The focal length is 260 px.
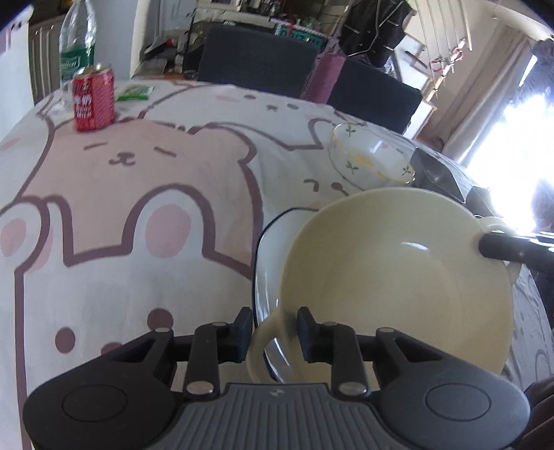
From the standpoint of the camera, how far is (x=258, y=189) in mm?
291

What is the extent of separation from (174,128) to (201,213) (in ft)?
0.567

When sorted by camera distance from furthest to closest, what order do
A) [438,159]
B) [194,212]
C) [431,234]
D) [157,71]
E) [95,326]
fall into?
[157,71]
[438,159]
[194,212]
[431,234]
[95,326]

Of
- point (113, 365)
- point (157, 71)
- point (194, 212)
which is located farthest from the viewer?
point (157, 71)

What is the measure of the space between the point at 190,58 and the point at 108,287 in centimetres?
209.9

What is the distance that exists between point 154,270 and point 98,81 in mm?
277

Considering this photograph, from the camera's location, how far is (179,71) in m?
1.612

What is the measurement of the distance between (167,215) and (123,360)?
18.9 cm

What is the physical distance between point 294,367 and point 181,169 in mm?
248

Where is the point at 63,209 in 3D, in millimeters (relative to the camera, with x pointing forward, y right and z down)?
(200, -223, -45)

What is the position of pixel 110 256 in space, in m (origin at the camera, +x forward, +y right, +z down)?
(0.194, -0.145, 0.003)

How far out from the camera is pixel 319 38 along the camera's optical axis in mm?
1417

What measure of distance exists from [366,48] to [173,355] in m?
2.163

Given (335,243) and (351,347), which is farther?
(335,243)

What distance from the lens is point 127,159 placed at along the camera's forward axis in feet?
0.862

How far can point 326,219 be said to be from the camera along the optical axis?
0.564ft

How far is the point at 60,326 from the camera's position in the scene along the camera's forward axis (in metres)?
0.145

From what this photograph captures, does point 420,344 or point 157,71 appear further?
point 157,71

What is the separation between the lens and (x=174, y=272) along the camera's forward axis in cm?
20.6

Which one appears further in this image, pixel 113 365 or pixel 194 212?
pixel 194 212

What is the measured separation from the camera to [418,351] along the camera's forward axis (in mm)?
76

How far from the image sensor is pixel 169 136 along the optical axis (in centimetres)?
30.7

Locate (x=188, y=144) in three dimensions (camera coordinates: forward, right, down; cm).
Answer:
(30.6, -11.5, -14.2)
